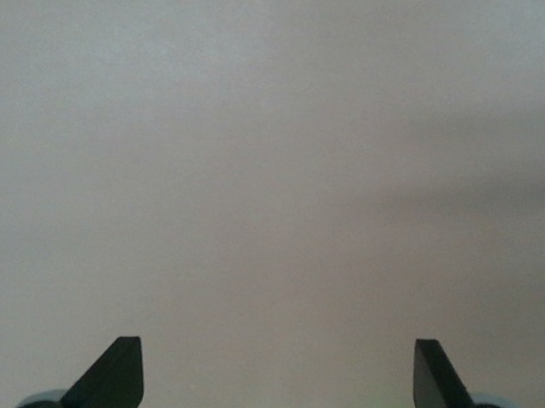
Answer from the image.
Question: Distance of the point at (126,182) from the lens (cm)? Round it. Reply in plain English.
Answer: Looks like 65 centimetres.

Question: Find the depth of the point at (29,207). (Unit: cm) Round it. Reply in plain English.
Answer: It's 68 centimetres away.

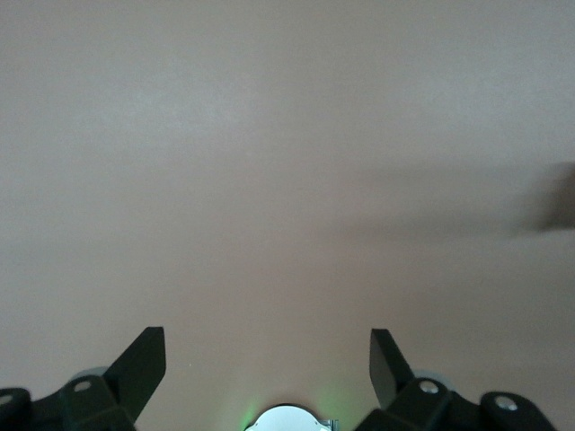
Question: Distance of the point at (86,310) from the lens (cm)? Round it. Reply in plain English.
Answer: Looks like 68 centimetres.

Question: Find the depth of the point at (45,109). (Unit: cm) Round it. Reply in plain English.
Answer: It's 60 centimetres away.

